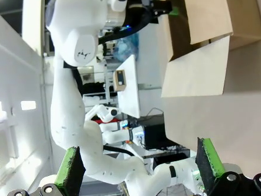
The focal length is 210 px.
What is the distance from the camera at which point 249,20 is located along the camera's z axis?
396mm

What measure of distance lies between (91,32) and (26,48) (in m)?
4.414

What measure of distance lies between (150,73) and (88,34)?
335.1cm

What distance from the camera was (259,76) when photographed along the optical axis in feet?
1.461

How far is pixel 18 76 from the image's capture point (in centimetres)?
359.8

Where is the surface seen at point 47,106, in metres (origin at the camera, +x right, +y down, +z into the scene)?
(-2.144, 0.206, 5.305)

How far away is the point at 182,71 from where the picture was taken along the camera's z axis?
595 mm

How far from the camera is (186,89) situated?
54.1cm

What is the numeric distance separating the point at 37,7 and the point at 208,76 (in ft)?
18.895

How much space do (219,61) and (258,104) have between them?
16.1 centimetres

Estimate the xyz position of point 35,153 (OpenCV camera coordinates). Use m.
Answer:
(-1.927, 1.136, 4.009)

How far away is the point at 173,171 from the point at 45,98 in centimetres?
505.3

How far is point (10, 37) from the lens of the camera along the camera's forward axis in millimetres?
3268

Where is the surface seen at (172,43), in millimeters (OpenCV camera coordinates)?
(136, -178, 681)

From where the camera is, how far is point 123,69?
7.673ft

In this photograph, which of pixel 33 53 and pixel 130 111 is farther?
pixel 33 53

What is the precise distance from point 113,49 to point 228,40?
466.8 cm

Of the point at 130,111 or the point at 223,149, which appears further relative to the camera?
the point at 130,111

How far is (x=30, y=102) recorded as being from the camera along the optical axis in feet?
13.831

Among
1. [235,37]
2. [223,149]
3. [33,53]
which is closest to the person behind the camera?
[235,37]

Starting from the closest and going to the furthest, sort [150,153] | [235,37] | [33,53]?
[235,37] < [150,153] < [33,53]

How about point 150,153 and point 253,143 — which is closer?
point 253,143

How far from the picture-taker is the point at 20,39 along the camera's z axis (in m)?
3.869
